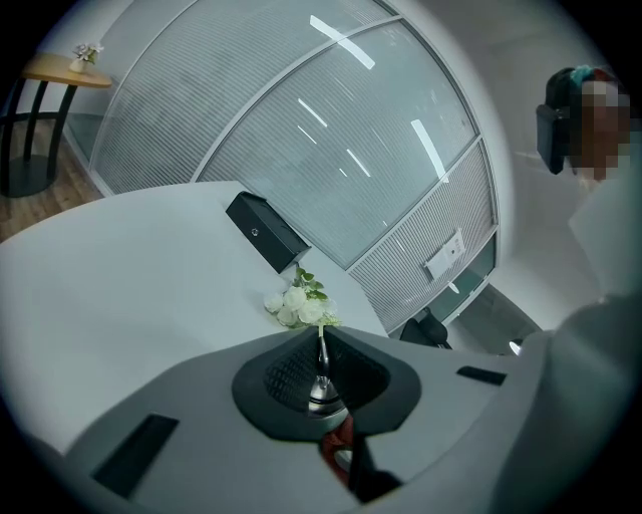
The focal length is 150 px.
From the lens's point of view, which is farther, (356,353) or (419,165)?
(419,165)

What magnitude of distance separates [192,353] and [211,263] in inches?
6.22

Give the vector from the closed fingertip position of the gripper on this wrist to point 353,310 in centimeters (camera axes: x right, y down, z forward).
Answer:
(12.7, 17.5, 47.0)

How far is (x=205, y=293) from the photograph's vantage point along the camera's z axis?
0.618 feet

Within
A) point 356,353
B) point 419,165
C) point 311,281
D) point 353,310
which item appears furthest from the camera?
point 419,165

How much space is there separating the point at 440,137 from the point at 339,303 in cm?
125.3

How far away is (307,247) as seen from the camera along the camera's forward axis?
475 millimetres

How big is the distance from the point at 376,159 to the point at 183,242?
3.105 ft

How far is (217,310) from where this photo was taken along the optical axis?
18.6 cm

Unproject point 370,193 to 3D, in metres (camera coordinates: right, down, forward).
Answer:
(0.303, -0.364, 0.844)

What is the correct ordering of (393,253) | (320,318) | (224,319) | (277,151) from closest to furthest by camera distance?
(224,319)
(320,318)
(277,151)
(393,253)

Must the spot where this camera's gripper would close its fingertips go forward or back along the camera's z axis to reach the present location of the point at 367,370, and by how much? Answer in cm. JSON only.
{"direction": "back", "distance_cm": 4.8}

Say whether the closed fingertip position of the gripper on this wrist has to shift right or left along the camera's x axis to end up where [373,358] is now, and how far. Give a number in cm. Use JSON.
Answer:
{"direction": "right", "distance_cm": 1.7}

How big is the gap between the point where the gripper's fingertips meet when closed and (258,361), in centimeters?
6.5

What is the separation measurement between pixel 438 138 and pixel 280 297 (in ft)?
4.31

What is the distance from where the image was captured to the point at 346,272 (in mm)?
1025

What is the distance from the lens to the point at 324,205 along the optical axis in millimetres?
842

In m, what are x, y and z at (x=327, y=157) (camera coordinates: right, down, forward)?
(0.040, -0.518, 0.727)

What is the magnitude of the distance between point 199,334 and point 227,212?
0.35 m

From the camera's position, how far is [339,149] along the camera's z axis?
2.345ft

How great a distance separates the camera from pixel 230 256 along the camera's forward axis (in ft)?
0.94

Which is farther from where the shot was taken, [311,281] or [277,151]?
[277,151]

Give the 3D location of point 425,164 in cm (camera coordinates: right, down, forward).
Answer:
(70.0, -59.5, 79.4)

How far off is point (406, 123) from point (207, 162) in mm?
1161

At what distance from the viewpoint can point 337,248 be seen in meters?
0.98

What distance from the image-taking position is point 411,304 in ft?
4.52
